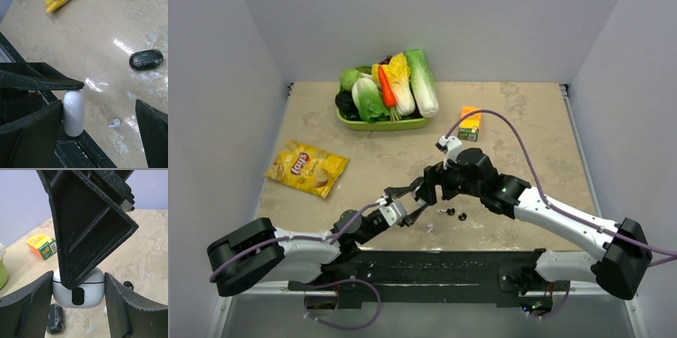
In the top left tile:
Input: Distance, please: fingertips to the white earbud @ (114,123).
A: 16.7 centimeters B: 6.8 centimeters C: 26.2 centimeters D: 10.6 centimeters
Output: A
